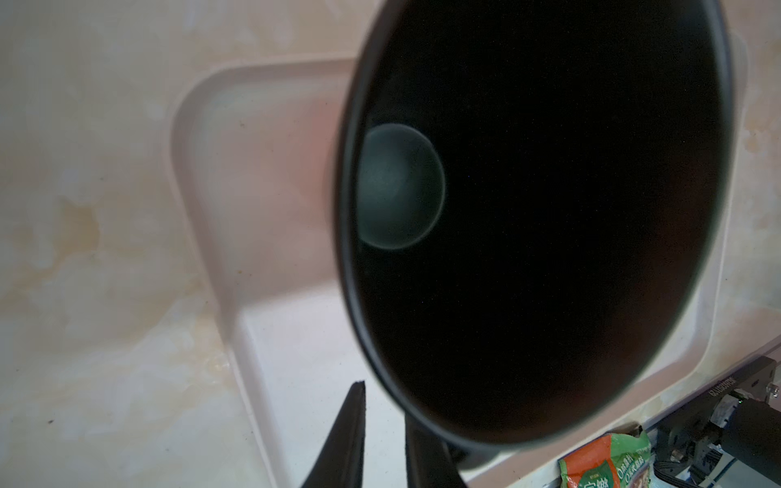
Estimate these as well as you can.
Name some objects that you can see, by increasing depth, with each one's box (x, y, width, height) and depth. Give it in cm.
white plastic tray: [166, 56, 558, 432]; 11.9 cm
green orange snack packet: [559, 432, 92, 56]; 25.0 cm

